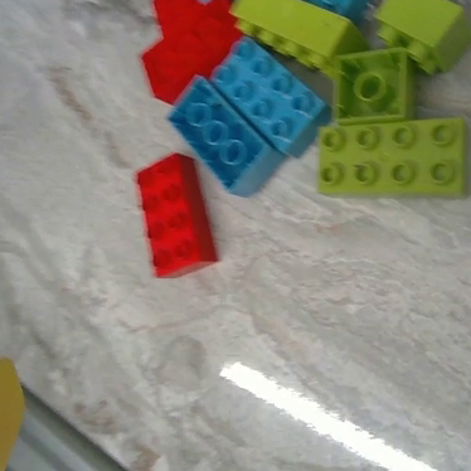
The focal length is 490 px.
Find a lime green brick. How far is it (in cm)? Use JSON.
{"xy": [407, 158], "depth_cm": 21.0}
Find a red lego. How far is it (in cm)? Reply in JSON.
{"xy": [176, 222], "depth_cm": 26.6}
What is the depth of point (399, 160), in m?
0.21
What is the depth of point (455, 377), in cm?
20.5
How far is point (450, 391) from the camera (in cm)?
20.6
